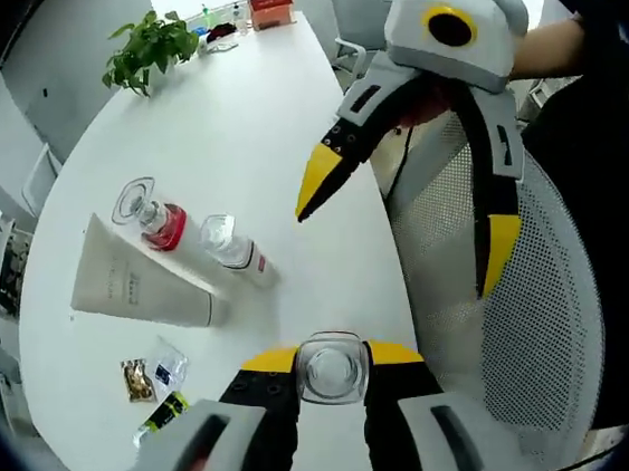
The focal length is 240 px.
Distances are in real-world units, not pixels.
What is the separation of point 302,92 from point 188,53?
1.999 feet

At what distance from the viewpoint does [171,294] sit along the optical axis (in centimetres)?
16.6

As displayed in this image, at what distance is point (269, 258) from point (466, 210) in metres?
0.234

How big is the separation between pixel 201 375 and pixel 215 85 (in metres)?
0.687

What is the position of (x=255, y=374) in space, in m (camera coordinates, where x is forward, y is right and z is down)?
(0.078, -0.023, 0.054)

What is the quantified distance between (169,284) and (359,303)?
0.630ft

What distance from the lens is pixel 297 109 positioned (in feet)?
1.365

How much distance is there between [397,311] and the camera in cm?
24.1

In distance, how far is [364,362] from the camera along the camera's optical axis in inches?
3.31

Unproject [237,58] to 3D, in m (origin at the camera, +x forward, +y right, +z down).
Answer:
(0.629, -0.275, -0.623)

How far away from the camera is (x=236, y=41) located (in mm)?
758

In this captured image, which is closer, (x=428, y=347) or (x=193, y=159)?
(x=428, y=347)

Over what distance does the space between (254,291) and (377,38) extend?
1806 mm

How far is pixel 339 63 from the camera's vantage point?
1.263 m

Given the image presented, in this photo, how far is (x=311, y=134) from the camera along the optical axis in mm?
377

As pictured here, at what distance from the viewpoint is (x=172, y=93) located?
0.569 m

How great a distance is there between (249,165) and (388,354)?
0.342 m

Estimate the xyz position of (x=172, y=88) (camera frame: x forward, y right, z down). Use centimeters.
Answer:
(59.2, -49.4, -50.8)

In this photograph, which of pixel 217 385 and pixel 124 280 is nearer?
pixel 124 280

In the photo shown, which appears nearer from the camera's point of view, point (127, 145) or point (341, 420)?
point (341, 420)

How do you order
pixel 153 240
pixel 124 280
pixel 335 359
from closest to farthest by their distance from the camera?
pixel 335 359 < pixel 124 280 < pixel 153 240

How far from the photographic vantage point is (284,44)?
0.651 metres

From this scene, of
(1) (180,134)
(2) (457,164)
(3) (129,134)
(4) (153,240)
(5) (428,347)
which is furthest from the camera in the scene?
(3) (129,134)
